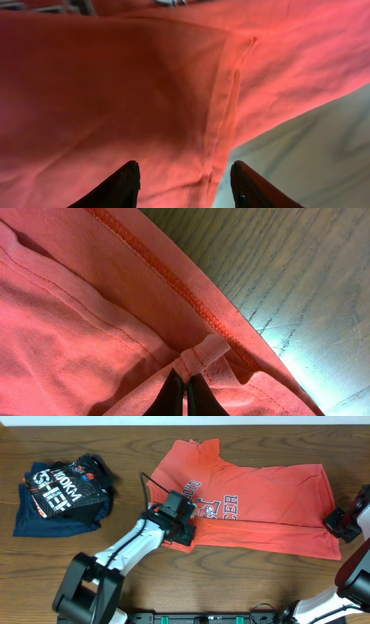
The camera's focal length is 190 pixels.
in gripper-cam coordinates, is the red fabric at (115, 87) an up move or a down move? Answer in JSON.
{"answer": "up"}
Operator check: the red fabric at (115, 87) left or right of TCP? Answer in JSON.
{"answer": "left"}
Along the line the hand is pointing, how far ahead of the fingertips does the red fabric at (115, 87) lie (mm)? Answer in JSON.
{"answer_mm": 37}
